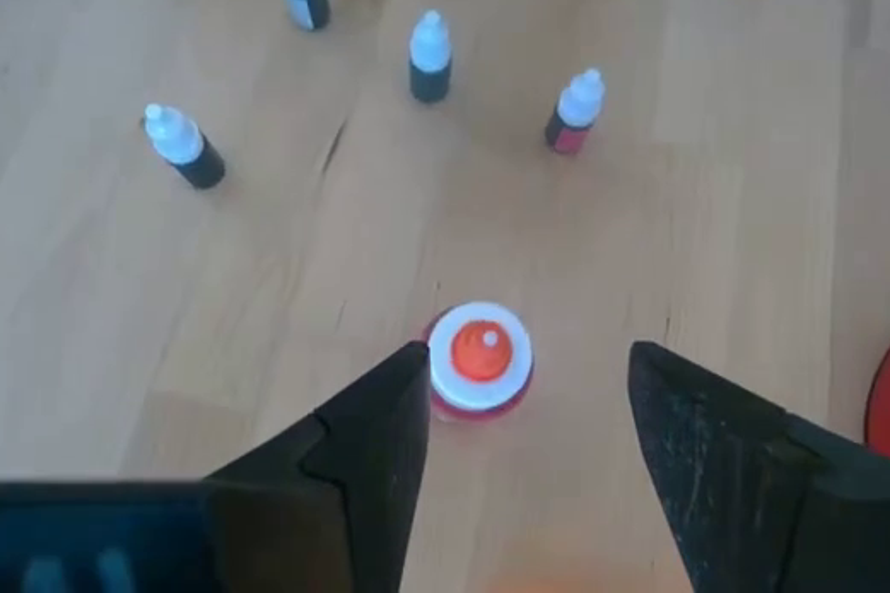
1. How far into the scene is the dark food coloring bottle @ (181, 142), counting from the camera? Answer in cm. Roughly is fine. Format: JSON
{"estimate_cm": 21}
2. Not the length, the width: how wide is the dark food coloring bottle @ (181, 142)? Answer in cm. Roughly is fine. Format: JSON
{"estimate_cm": 2}
